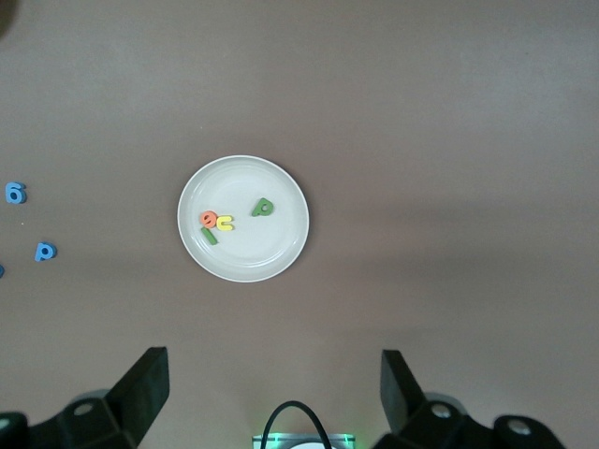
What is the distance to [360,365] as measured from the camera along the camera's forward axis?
0.646m

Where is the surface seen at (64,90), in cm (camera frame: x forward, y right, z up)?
(52.0, -34.5, 19.7)

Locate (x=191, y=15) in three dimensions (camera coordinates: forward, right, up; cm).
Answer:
(49.8, -15.3, 29.2)

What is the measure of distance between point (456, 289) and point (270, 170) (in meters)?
0.368

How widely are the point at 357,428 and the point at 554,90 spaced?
662mm

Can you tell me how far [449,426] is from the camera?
0.320 ft

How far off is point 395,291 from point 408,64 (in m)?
0.355

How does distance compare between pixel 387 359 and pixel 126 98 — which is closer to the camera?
pixel 387 359

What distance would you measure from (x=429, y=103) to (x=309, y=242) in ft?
0.910

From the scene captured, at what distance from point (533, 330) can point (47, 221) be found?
83.6 centimetres

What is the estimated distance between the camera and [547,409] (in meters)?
0.673

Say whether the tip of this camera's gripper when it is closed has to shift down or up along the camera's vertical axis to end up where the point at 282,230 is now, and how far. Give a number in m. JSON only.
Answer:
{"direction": "up", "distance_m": 0.053}

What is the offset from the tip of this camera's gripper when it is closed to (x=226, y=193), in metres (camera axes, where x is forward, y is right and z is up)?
(0.394, -0.106, 0.110)

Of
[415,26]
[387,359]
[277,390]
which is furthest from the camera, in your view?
[277,390]

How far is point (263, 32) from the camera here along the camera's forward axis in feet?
1.655

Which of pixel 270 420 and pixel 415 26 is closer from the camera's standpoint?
pixel 415 26

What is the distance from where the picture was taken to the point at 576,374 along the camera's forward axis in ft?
2.147

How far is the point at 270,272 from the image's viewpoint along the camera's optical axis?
1.907 feet

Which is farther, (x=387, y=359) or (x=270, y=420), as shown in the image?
(x=270, y=420)

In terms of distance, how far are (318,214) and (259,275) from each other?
136mm

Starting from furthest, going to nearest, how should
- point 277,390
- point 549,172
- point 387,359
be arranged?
point 277,390 > point 549,172 > point 387,359

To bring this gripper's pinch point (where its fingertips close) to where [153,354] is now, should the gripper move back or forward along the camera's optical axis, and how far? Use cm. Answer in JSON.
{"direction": "back", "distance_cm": 2.5}

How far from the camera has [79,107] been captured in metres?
0.527

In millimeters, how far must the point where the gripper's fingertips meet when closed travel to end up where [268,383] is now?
542

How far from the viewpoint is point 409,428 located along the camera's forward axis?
98mm

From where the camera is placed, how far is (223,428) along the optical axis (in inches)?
26.74

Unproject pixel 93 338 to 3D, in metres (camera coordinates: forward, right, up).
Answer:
(0.627, -0.364, -0.196)
